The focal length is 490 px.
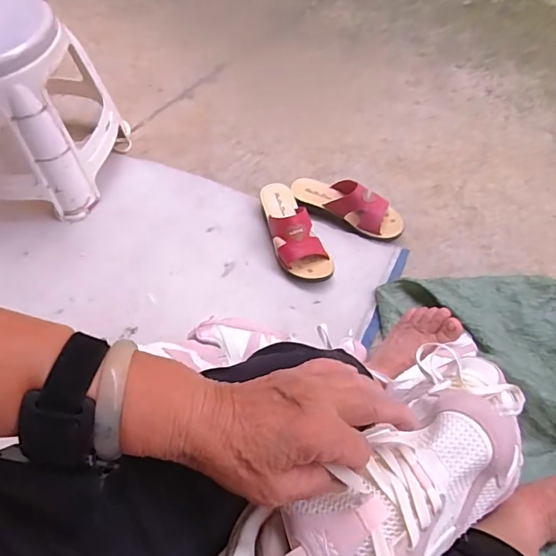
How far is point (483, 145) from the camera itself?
108.6 cm

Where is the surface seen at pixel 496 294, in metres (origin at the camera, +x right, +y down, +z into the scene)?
(0.383, 0.030, 0.856)

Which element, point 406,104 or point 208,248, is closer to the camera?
point 208,248

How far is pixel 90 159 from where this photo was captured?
0.938 m

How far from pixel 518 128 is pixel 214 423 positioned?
1116 mm

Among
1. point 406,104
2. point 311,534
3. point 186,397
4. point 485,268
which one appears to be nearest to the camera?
point 186,397

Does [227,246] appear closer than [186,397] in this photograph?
No

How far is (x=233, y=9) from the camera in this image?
53.30 inches

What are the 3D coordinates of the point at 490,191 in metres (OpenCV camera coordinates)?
(0.442, -0.180, 1.014)

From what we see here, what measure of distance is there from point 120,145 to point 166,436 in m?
0.945

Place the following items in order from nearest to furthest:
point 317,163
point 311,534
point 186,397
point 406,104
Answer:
point 186,397, point 311,534, point 317,163, point 406,104

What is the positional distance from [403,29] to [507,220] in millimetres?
718

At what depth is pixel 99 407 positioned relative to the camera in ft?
0.835

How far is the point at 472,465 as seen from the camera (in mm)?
340

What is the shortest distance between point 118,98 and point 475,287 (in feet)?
2.859

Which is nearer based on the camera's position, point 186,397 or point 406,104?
point 186,397

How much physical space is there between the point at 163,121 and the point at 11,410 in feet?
3.203

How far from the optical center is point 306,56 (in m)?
1.232

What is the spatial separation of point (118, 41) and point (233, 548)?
130.1 centimetres

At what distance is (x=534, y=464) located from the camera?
71.7cm

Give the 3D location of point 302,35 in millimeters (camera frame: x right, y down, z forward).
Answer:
(64, -630, 1272)

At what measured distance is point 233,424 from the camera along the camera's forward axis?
0.886ft

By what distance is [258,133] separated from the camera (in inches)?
42.25
